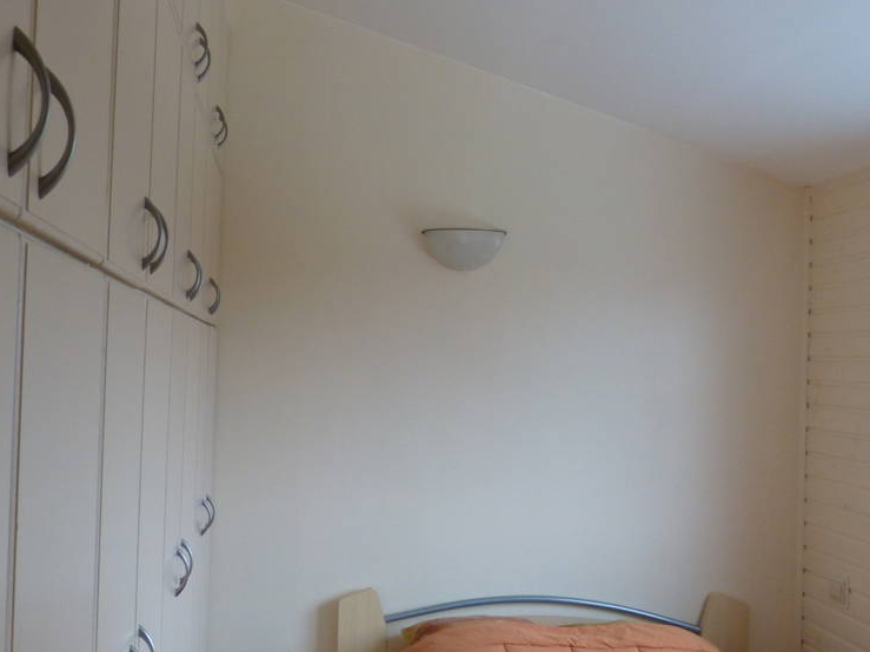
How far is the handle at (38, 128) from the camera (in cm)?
73.9
